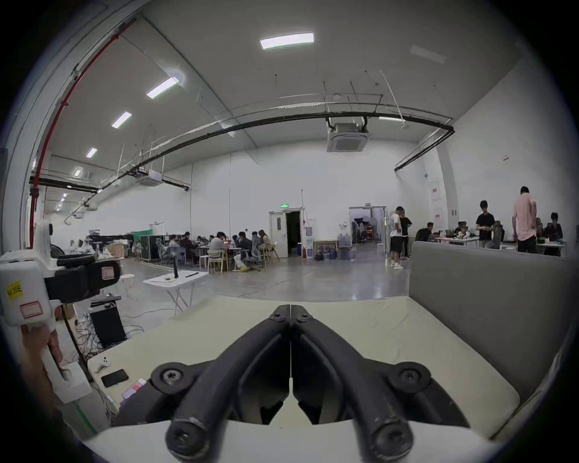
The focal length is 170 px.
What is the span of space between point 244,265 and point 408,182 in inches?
303.83

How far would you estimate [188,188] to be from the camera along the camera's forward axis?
812.1 cm

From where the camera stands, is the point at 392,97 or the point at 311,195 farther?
the point at 311,195

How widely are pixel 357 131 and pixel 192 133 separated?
5988 millimetres

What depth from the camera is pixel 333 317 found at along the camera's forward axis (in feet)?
3.700

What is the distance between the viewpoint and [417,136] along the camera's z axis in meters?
5.669

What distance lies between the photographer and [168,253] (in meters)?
5.740

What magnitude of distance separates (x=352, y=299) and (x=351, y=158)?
6378 millimetres

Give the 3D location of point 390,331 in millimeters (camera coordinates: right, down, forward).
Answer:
(621, 615, 821)

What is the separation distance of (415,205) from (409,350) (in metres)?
7.923

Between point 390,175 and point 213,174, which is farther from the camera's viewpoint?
point 213,174

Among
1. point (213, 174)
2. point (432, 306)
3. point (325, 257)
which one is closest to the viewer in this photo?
point (432, 306)

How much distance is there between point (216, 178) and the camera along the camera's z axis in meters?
7.860

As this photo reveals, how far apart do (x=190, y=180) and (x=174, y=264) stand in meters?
8.575

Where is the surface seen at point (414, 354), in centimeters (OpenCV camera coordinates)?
(62.9, 61.4, 55.8)

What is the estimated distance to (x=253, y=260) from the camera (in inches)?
199.85

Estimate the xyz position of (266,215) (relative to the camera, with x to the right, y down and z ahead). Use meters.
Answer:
(-1.032, -0.693, 7.486)

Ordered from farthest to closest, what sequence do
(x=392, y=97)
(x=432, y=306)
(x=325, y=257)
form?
1. (x=325, y=257)
2. (x=392, y=97)
3. (x=432, y=306)

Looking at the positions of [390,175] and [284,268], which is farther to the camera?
[390,175]

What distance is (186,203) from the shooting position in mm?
8146

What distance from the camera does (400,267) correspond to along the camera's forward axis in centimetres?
408.8

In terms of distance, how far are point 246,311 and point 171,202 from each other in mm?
9840

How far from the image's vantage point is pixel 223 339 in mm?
867
